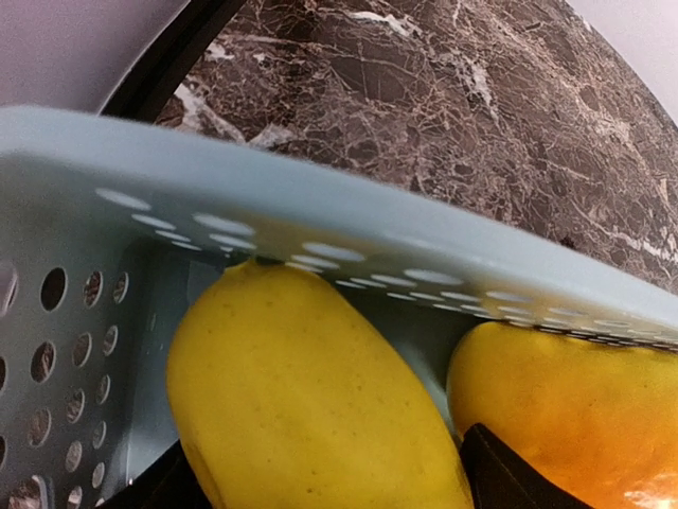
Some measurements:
| Euclidean the surface at <567, 33>–the surface at <163, 62> | 9 inches. |
| farther from lens, the surface at <163, 62> or the surface at <238, 411> | The surface at <163, 62>. |
| depth to the surface at <518, 152> | 5 inches. |
